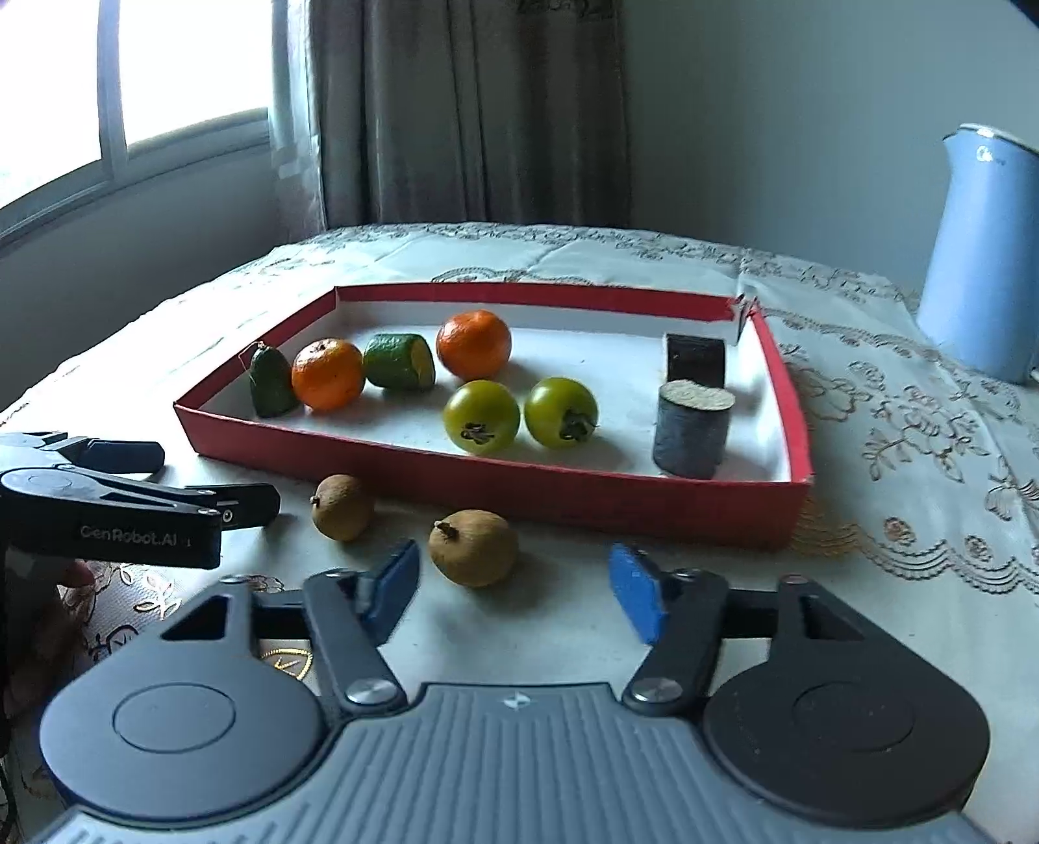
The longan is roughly 30 mm across.
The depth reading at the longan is 158 mm.
